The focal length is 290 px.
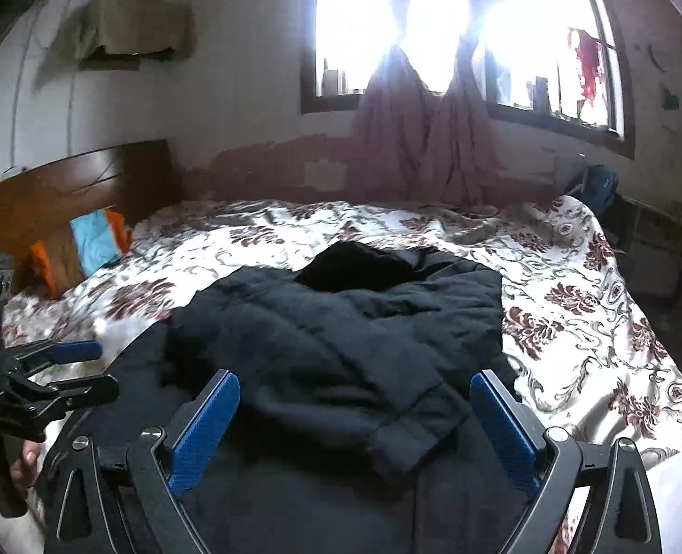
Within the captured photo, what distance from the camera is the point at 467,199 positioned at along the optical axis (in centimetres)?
114.9

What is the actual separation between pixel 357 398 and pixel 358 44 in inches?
59.59

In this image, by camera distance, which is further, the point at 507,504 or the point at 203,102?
the point at 203,102

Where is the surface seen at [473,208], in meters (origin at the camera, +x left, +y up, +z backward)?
(-0.550, 0.294, -1.098)

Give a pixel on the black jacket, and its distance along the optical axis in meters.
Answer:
(350, 351), 0.261 meters

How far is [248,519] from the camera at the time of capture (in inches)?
5.25

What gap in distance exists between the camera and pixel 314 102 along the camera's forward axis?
1212mm

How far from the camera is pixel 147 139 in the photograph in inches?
48.94

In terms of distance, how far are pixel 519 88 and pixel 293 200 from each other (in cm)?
128.2

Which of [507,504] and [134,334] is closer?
[507,504]

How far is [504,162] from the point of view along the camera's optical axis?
42.35 inches

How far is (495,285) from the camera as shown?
1.298 ft

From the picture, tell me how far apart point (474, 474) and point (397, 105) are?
129.0 centimetres

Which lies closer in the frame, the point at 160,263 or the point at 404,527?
the point at 404,527

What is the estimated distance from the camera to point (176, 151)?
1435mm

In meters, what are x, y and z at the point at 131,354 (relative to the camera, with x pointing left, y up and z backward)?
(0.305, -0.106, -0.328)

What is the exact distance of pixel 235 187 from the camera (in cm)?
148.1

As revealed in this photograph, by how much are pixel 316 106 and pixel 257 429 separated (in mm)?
1384
